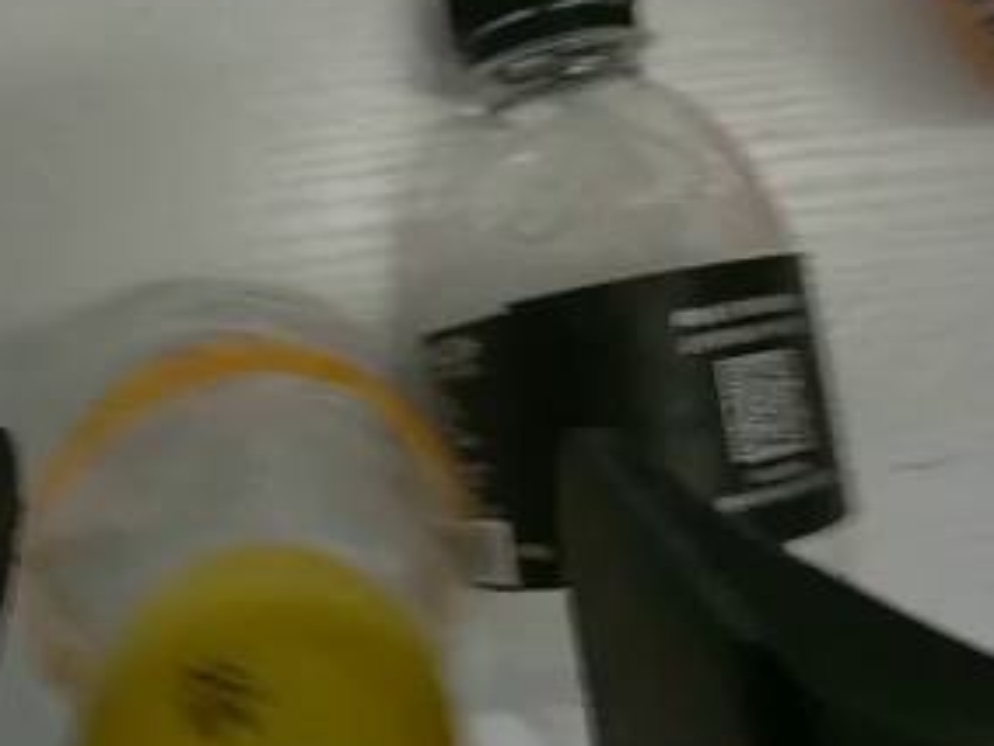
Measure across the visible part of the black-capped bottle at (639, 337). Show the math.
Real size: about 6.0 cm
Opposite edges: (431, 380), (808, 303)
Size in pixels = sqrt((808 - 431)^2 + (380 - 303)^2) = 385 px
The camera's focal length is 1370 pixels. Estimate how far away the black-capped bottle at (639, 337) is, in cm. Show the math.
Depth = focal length * real size / size in pixels = 1370 * 6.0 / 385 = 21.4 cm
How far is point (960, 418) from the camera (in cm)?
25.7
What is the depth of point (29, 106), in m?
0.236
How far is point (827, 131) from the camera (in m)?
0.251
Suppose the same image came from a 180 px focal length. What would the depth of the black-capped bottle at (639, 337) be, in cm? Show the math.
Depth = focal length * real size / size in pixels = 180 * 6.0 / 385 = 2.8 cm
